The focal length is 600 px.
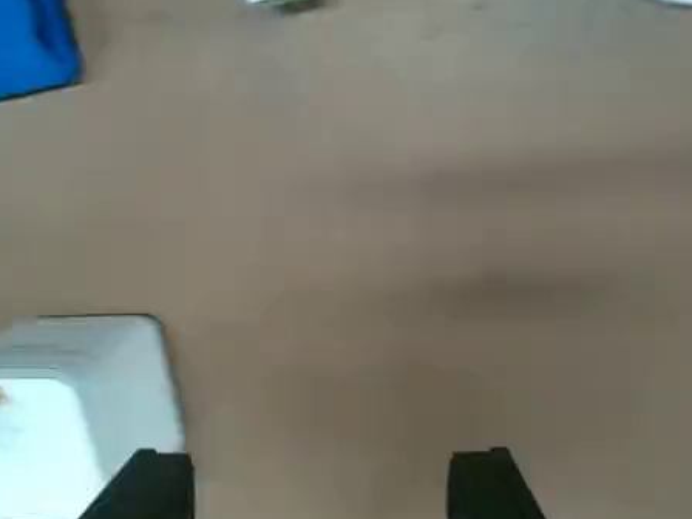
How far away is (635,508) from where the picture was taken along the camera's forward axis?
48.4 centimetres

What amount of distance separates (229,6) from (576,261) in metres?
0.314

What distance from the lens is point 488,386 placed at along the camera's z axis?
0.480 meters

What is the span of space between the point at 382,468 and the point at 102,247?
31.2 cm

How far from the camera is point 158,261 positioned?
1.683 ft

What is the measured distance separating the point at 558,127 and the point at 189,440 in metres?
0.423

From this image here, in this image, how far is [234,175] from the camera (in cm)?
47.5

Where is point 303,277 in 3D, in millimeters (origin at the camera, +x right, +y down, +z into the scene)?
(-34, 15, 488)

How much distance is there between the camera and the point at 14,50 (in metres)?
0.450

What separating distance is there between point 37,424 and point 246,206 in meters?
0.222

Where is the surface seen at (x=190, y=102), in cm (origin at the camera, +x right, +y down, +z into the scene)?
(-11.9, -12.1, 46.5)

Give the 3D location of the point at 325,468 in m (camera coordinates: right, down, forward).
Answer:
(-0.019, 0.191, 0.540)

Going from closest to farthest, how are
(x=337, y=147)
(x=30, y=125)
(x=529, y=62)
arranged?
(x=529, y=62) < (x=337, y=147) < (x=30, y=125)

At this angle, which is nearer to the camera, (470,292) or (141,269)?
(470,292)

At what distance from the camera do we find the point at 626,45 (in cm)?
38.8

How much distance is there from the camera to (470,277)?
18.00 inches

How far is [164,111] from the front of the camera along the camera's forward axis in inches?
18.57

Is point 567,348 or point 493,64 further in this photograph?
point 567,348

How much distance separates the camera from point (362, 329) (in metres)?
0.490

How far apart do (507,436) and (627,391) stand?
0.102 m

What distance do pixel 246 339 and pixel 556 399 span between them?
0.262 meters

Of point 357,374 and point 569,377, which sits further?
point 357,374

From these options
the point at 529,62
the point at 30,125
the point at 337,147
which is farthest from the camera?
the point at 30,125
